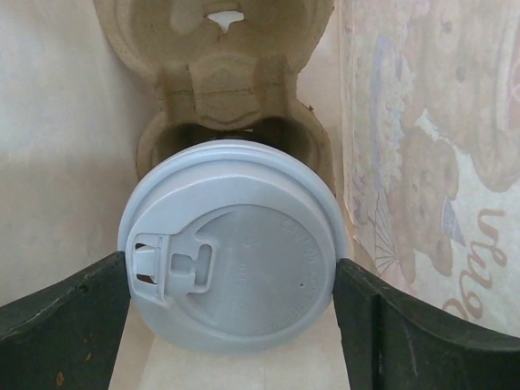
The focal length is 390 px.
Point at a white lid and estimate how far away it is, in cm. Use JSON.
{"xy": [225, 186], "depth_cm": 12.2}
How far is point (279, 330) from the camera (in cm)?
14.1
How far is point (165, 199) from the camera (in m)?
0.123
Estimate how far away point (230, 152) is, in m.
0.129
